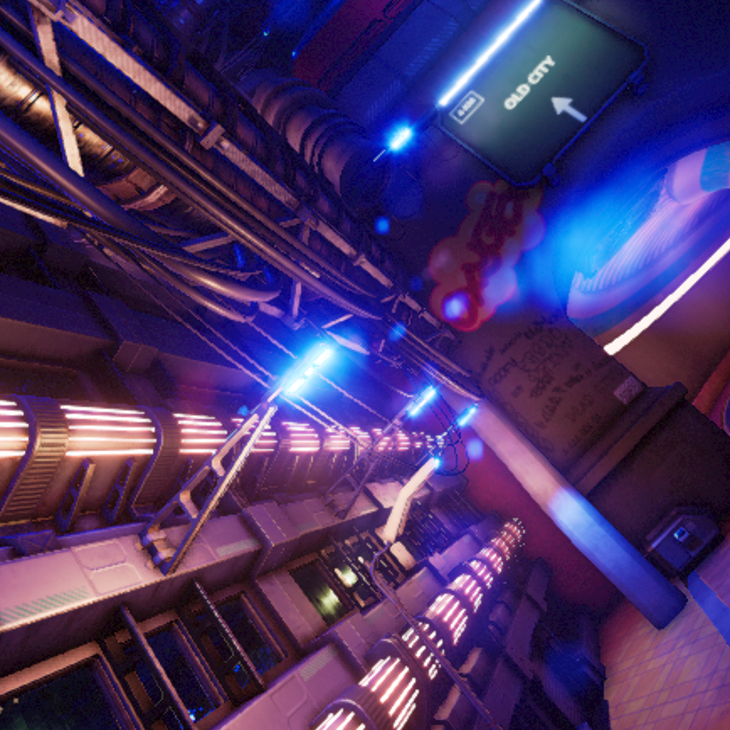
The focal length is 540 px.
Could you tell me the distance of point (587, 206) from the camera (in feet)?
75.0

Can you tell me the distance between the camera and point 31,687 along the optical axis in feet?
18.3

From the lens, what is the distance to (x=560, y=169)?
2100cm

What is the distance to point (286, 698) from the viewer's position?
668 centimetres

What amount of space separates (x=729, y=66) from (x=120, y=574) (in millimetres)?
25418

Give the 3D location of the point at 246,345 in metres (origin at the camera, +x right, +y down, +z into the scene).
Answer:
(-3.19, -0.62, 15.38)

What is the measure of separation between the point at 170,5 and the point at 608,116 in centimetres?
3269

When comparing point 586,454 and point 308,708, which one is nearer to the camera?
point 308,708

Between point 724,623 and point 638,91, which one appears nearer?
point 724,623

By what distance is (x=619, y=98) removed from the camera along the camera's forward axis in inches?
805

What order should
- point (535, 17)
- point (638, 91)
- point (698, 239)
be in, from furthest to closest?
point (698, 239) → point (535, 17) → point (638, 91)

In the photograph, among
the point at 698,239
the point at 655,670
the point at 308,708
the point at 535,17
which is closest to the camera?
the point at 308,708

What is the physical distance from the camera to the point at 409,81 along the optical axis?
26339mm

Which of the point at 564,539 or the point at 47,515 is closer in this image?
the point at 47,515

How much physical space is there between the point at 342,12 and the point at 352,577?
41.8 m

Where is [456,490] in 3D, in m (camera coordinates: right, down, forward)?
(3.81, 4.95, 21.90)

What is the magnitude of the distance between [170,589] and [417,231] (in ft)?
61.6

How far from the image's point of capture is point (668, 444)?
58.8 feet

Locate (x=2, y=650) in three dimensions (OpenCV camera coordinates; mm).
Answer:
(-3042, 2392, 5187)

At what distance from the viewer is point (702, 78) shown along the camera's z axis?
19302 millimetres

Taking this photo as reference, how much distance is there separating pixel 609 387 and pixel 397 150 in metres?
15.6

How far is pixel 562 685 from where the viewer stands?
579 inches

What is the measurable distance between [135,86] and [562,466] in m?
17.9
